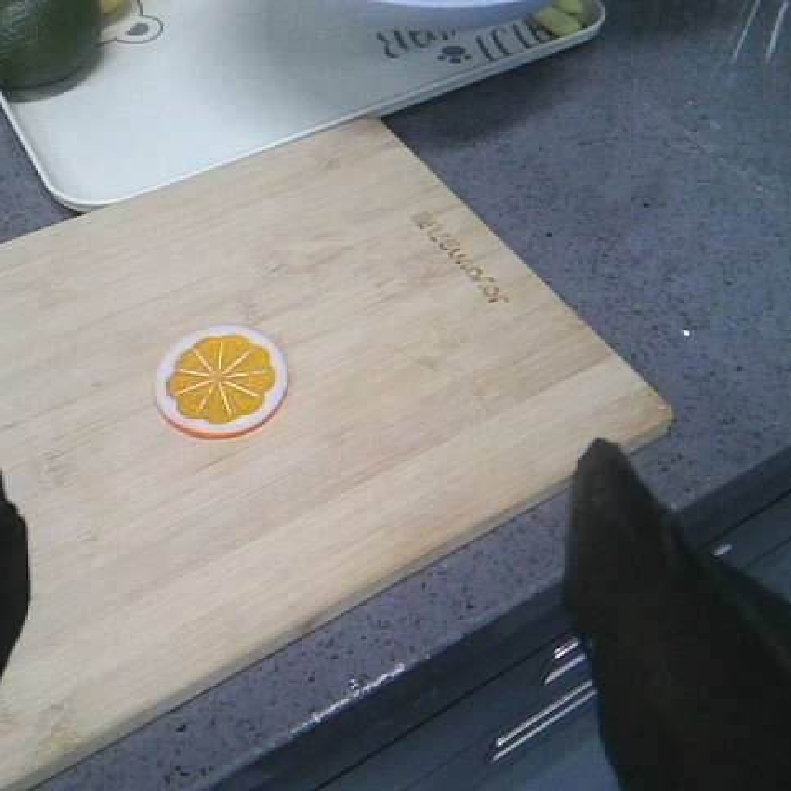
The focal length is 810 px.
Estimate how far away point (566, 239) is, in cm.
41.4
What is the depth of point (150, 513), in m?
0.31
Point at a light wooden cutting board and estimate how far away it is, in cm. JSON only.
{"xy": [449, 399], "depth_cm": 34.2}
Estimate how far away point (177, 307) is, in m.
0.38
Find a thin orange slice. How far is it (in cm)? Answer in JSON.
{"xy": [221, 379], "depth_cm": 34.6}
